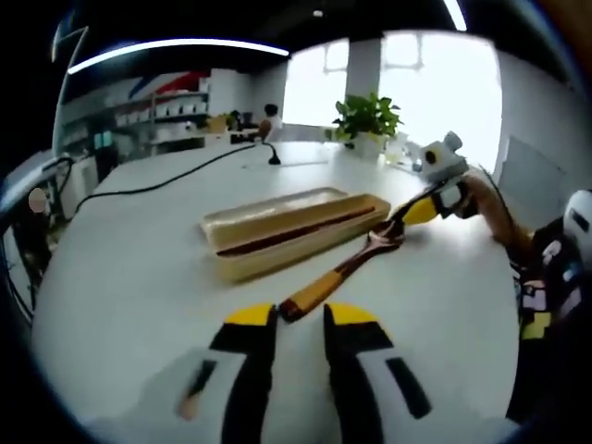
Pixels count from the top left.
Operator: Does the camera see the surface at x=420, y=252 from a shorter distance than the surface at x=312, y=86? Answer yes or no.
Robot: Yes
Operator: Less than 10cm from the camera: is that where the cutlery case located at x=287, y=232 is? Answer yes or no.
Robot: No
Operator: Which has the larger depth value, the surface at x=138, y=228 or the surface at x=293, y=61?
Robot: The surface at x=293, y=61
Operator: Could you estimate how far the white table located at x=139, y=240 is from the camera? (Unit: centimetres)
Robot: Around 16.4cm
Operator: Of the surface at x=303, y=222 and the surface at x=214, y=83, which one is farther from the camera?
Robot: The surface at x=214, y=83
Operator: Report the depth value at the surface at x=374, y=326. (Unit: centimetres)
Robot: Around 7.4cm
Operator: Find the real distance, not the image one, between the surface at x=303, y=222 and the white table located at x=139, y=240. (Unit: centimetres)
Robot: Around 20.2cm
